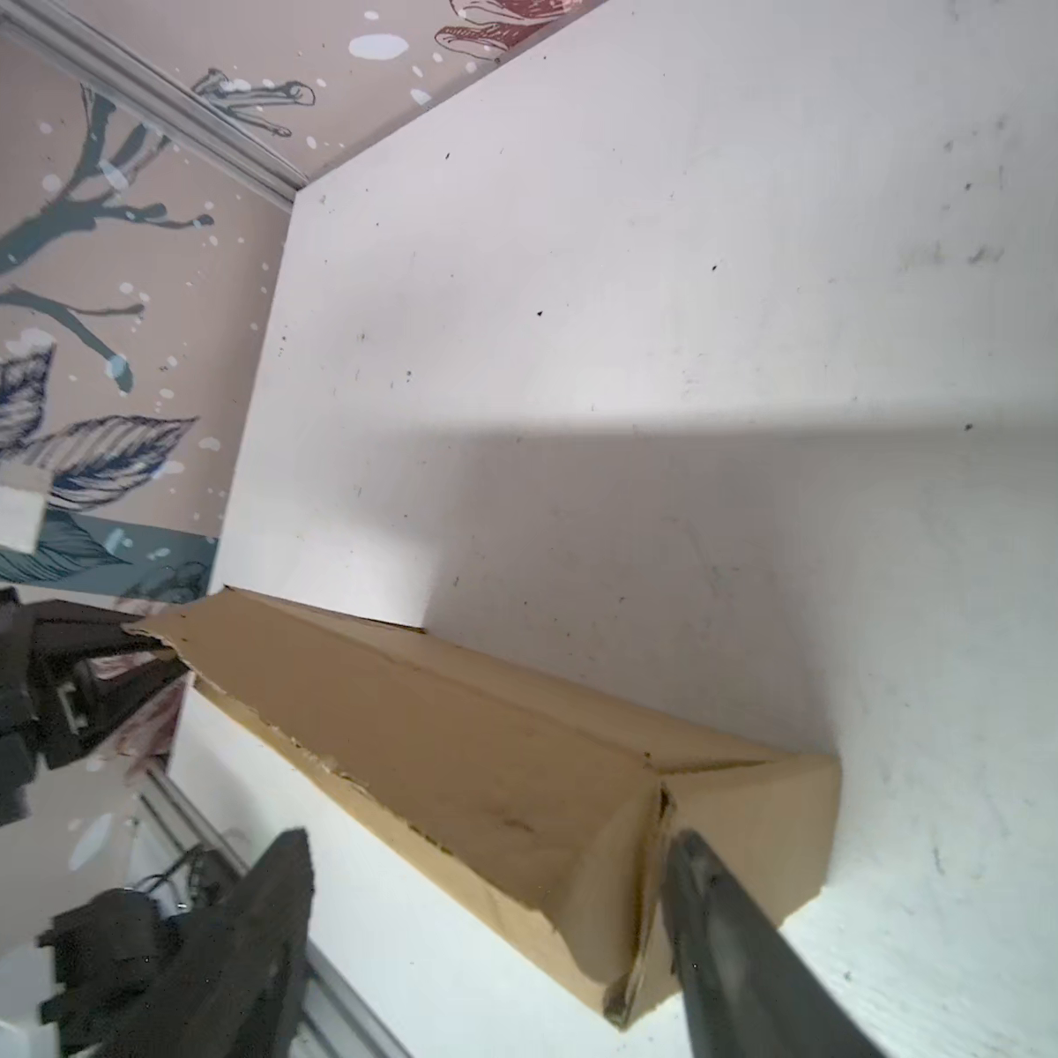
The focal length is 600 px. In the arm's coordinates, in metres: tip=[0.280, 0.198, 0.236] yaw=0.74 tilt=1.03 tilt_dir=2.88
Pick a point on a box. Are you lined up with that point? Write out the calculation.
Box: pixel (529, 787)
Where the gripper would land, going straight down: (665, 820)
Error right in the image ≈ -0.026 m
Error up in the image ≈ 0.007 m
Image right, in the arm's axes = (cos(yaw), sin(yaw)) = (cos(0.74), sin(0.74)) = (0.738, 0.674)
Image up, in the arm's axes = (-sin(yaw), cos(yaw)) = (-0.674, 0.738)
Move = error right * image right + error up * image up = -0.026 * (0.738, 0.674) + 0.007 * (-0.674, 0.738) = (-0.024, -0.012) m
Target = tip + move = (0.280, 0.198) + (-0.024, -0.012) = (0.256, 0.186) m
Length of the move = sqrt((-0.024)^2 + (-0.012)^2) = 0.027 m
Lined up (within 0.02 m)? 0.027 >= 0.02, so no
